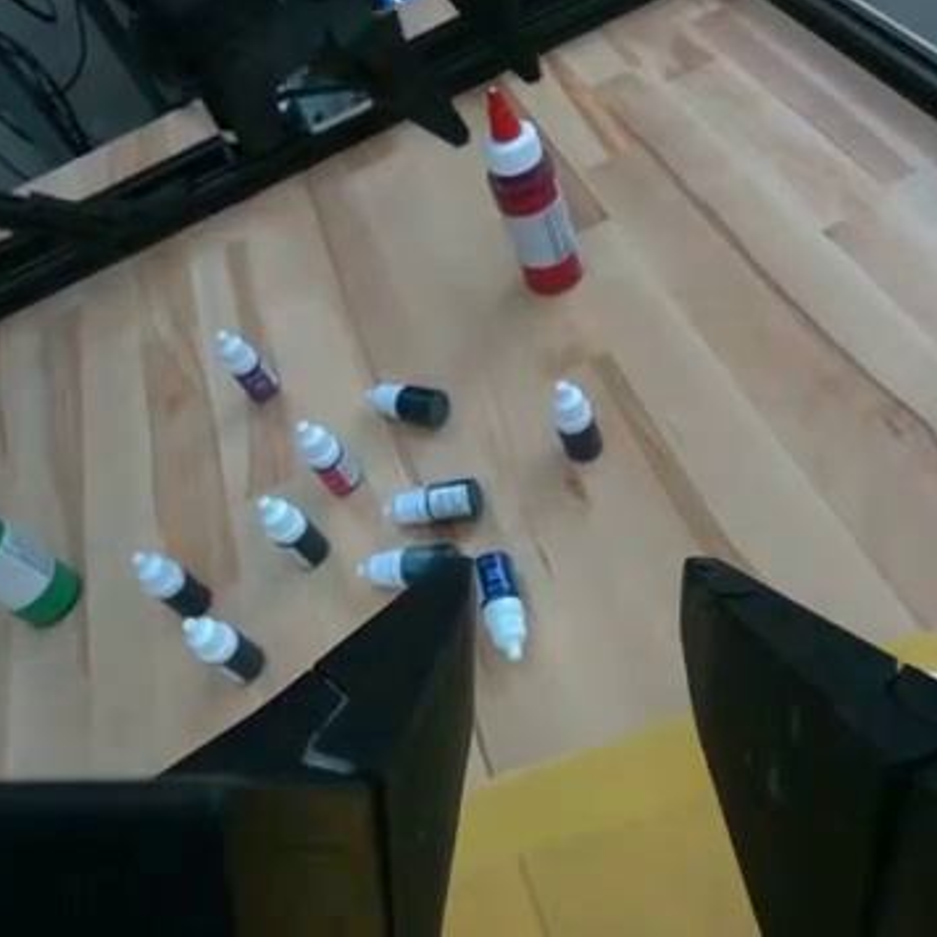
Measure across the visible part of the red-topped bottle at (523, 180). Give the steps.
Actual size ≈ 11.4 cm
Edges: (493, 88), (560, 290)
Size in pixels = √((560 − 493)² + (290 − 88)²) = 213 px
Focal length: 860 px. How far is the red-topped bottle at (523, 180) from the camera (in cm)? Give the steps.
Distance from the camera = focal length × actual size ÷ size in pixels = 860 × 11.4 ÷ 213 = 46.0 cm
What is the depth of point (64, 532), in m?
0.49
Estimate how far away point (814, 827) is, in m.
0.08
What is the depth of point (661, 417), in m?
0.42
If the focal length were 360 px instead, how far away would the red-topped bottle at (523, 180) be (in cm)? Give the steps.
Distance from the camera = focal length × actual size ÷ size in pixels = 360 × 11.4 ÷ 213 = 19.3 cm
